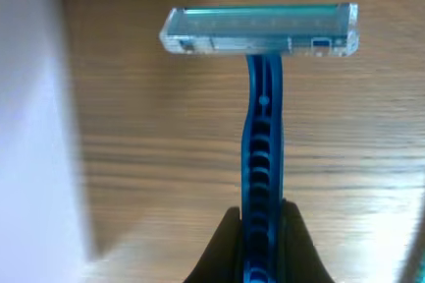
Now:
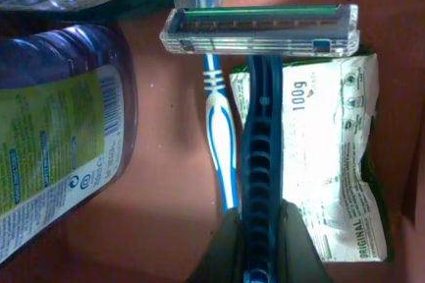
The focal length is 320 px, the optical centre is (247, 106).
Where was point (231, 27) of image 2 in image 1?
moved
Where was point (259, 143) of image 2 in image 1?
on the gripper
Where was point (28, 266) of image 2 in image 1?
out of view
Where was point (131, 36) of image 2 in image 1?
out of view
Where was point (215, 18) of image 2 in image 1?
moved
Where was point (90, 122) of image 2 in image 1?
out of view
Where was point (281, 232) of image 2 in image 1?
on the gripper
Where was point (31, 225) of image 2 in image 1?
out of view
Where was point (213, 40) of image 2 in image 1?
moved
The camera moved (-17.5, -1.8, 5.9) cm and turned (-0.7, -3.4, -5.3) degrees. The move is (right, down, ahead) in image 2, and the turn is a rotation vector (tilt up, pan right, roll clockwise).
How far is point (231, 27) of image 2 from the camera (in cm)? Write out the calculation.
In image 1: it moved, so can't triangulate
Estimated depth ≈ 7.3 cm
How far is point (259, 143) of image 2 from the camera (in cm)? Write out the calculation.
In image 1: it moves with the camera, so can't triangulate
Estimated depth ≈ 8.5 cm
